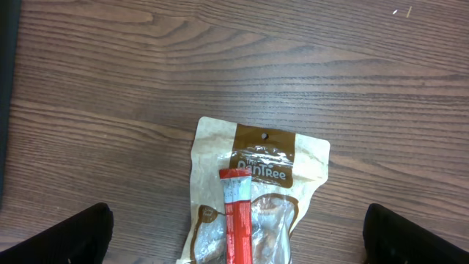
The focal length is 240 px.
fingertip-to-snack bag at (x=283, y=157) lateral offset ... 5.4 centimeters right.
